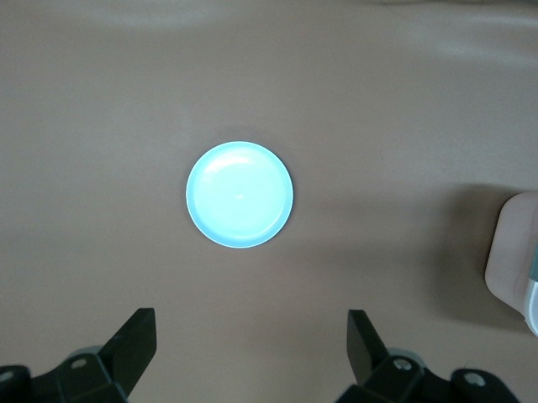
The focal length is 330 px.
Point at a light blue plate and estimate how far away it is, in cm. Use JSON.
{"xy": [239, 189], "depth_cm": 57.6}
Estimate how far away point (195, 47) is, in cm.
56.1
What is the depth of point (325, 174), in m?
0.578
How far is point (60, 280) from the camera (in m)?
0.604
